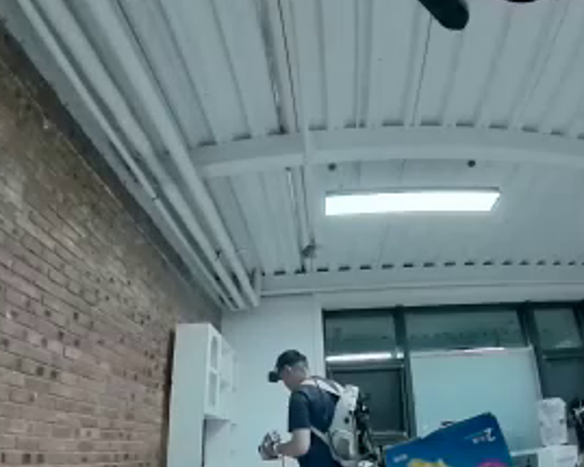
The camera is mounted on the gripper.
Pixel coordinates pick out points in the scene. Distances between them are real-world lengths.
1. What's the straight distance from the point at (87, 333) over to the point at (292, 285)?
Close to 255.5cm.
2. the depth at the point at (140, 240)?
Estimated at 209.4cm.
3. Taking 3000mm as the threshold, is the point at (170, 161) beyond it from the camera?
No
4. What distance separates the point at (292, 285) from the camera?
Around 371.1cm.
